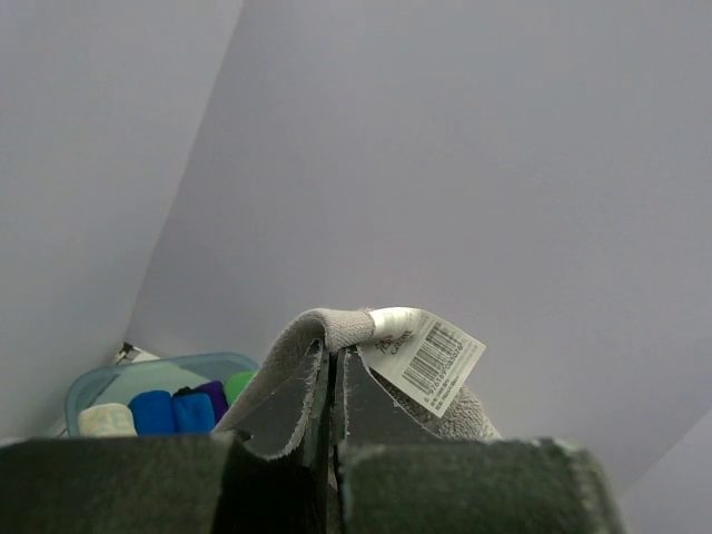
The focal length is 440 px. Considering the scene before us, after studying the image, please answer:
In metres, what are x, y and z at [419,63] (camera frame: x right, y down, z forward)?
(0.090, -0.329, 0.687)

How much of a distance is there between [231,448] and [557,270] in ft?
2.85

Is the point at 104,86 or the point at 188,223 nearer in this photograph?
the point at 104,86

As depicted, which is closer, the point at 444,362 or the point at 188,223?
the point at 444,362

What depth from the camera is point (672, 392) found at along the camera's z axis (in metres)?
0.92

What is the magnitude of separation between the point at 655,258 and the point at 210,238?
2.734 ft

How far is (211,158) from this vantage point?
29.84 inches

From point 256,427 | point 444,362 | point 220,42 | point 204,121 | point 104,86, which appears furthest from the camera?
point 204,121

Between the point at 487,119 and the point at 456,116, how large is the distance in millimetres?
52

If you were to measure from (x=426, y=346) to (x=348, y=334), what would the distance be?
3.2 centimetres

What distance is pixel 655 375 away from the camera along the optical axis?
0.90 meters

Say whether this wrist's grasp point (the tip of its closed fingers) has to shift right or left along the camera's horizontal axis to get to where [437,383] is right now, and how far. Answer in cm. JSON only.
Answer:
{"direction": "right", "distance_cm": 3.3}

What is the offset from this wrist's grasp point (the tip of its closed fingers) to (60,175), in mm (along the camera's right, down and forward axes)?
(-299, -121, 286)

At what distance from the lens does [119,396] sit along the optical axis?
0.72m

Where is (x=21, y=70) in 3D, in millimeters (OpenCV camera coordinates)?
(-264, -155, 332)

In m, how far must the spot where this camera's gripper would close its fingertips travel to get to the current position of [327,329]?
0.02

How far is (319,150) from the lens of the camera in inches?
29.37

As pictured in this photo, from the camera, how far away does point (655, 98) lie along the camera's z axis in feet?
2.29

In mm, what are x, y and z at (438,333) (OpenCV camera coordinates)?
(26, 21, 149)

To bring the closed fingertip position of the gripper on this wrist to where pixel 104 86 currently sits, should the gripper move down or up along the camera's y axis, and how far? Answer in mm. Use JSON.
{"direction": "up", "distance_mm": 212}

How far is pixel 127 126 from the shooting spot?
512 mm

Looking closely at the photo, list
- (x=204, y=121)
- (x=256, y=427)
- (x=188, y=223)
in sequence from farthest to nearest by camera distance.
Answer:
(x=188, y=223) > (x=204, y=121) > (x=256, y=427)

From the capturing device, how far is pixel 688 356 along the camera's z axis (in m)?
0.88

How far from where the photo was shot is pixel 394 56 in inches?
26.93

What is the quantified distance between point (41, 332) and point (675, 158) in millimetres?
998

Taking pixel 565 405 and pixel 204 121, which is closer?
pixel 204 121

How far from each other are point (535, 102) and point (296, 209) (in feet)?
1.45
